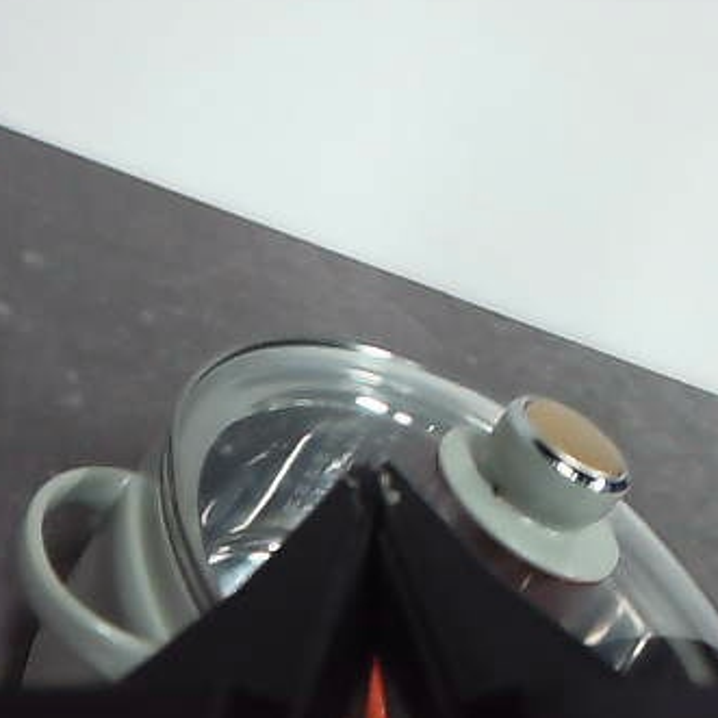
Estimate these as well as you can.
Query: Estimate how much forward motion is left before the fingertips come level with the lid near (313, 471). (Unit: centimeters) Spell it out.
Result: Twenty-four centimetres
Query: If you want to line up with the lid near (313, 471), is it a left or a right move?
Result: Left
